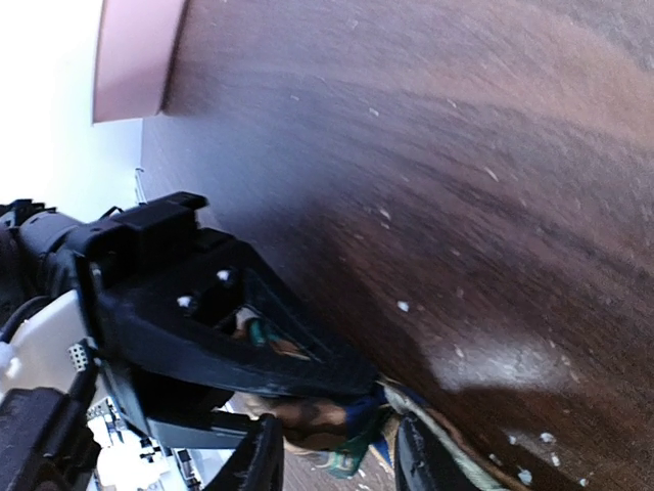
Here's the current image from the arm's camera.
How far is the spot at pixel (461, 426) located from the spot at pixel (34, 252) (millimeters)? 201 millimeters.
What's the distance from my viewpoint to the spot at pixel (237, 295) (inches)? 5.0 inches.
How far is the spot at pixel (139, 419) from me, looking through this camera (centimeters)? 11.4 centimeters.
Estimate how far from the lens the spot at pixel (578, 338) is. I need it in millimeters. 58 millimeters.
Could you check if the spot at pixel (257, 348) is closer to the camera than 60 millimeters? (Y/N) N.
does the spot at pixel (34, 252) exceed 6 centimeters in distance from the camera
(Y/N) Y.
